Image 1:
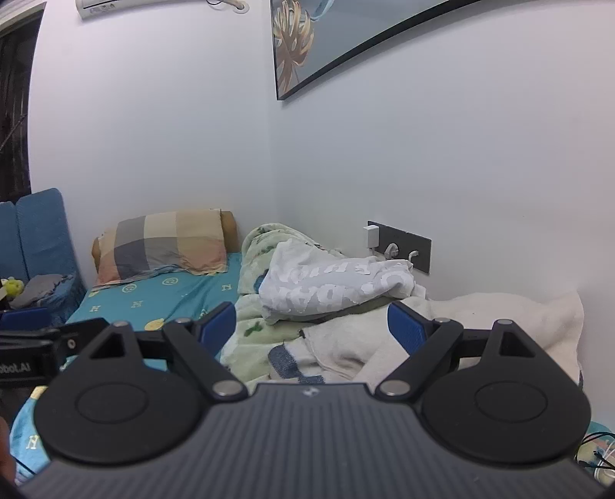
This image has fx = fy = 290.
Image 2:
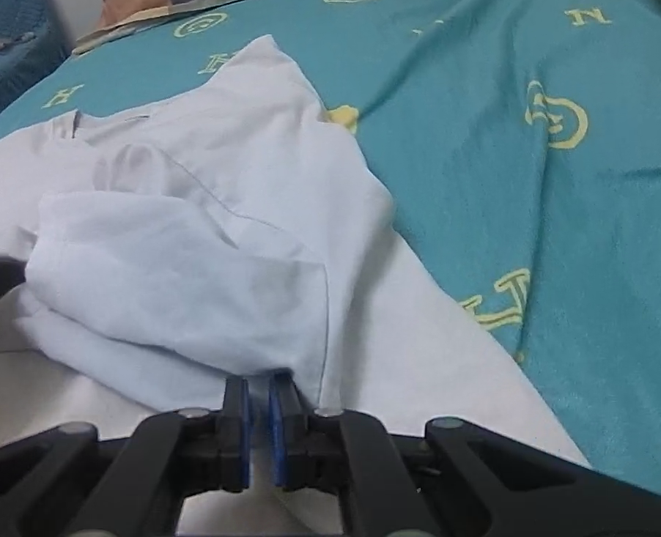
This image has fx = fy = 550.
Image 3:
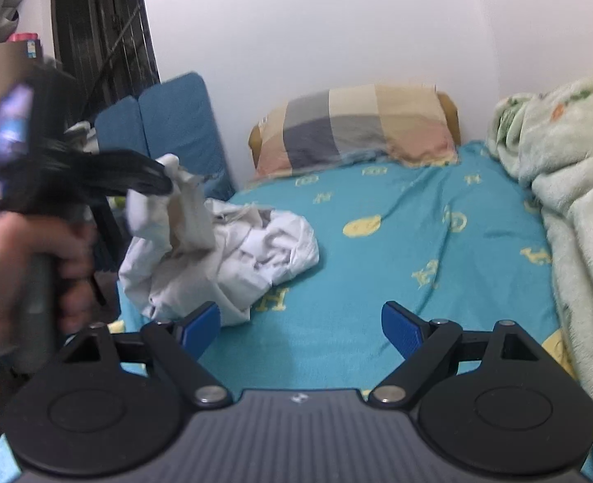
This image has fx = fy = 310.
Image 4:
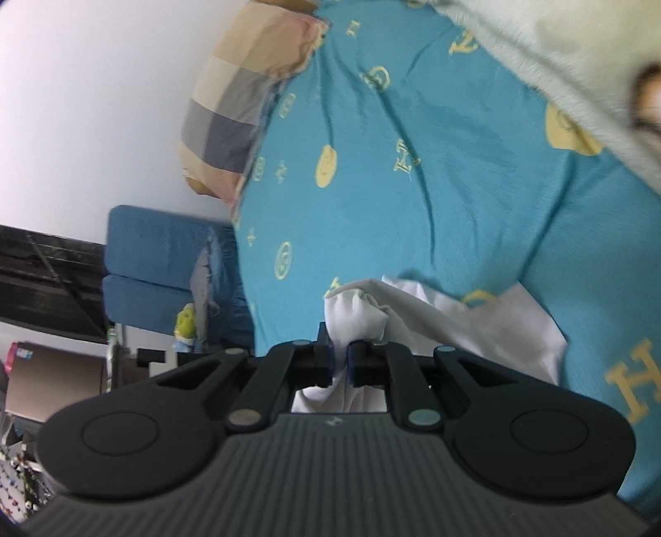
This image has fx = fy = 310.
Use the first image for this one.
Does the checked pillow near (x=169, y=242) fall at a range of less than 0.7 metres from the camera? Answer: Nope
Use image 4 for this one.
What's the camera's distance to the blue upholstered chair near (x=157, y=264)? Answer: ~1.285 metres
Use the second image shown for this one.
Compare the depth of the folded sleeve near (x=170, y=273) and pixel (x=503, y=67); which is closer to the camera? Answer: The folded sleeve near (x=170, y=273)
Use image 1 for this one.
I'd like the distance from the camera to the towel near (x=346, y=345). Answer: ~0.327 metres
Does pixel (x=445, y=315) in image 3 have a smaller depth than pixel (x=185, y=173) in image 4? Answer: Yep
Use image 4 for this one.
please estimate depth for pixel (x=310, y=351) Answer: ~0.101 metres
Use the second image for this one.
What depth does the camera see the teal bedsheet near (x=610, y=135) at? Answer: ~0.315 metres
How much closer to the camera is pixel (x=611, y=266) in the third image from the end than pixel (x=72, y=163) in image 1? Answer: 0.921 metres
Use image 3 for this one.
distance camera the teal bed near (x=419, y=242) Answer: ~0.441 metres
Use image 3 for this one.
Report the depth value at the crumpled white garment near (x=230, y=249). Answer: ~0.396 metres
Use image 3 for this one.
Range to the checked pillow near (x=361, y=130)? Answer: ~0.948 metres
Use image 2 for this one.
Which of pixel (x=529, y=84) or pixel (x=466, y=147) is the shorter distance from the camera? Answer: Pixel (x=466, y=147)
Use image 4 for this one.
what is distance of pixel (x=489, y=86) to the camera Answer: ~0.258 metres
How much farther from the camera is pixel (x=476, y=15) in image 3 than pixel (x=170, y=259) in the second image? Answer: 0.693 metres
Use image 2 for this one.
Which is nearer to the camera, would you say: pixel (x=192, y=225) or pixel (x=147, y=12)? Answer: Pixel (x=192, y=225)
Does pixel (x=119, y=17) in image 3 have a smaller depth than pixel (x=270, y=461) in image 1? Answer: Nope
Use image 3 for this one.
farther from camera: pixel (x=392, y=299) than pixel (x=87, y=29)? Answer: Nope
